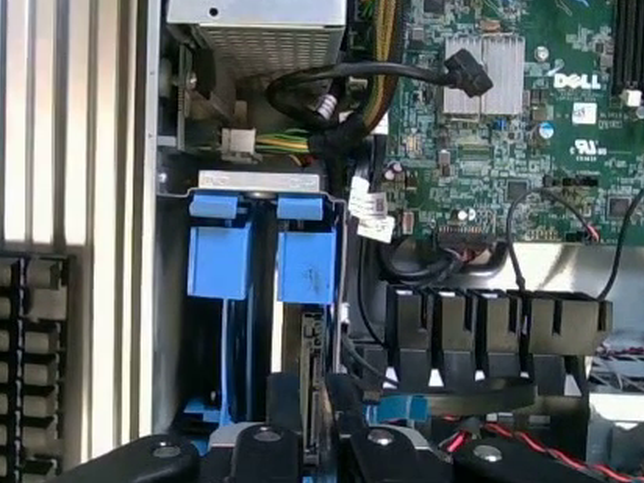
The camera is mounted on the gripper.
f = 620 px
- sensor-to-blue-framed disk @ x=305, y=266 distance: 0.227 m
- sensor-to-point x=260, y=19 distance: 0.209 m
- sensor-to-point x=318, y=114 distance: 0.353 m
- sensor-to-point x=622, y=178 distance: 0.372 m
